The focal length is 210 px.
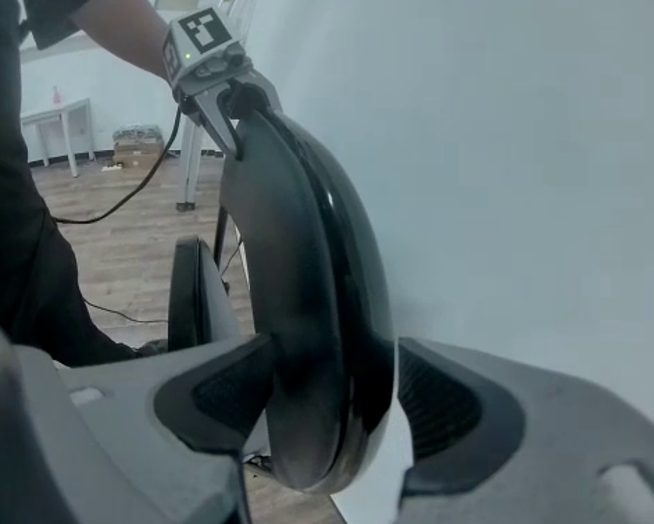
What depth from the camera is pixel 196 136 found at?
1240 mm

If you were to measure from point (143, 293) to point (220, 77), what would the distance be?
1.37 metres

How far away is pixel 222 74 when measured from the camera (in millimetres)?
184

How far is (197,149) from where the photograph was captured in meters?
1.31

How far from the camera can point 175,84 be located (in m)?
0.17

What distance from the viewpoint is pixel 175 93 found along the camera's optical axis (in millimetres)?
185

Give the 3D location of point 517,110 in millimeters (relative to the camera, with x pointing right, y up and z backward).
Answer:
(135, 102, -91)

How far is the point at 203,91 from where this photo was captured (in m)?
0.18

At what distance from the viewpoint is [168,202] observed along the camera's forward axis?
1.62 metres

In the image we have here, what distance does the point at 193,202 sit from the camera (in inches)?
62.61

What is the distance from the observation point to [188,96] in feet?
0.58

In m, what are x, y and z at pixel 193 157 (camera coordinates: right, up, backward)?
(-1.038, 0.764, -1.334)

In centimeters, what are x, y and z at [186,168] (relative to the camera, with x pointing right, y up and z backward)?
(-110.8, 69.0, -136.5)

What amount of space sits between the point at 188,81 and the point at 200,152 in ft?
5.12
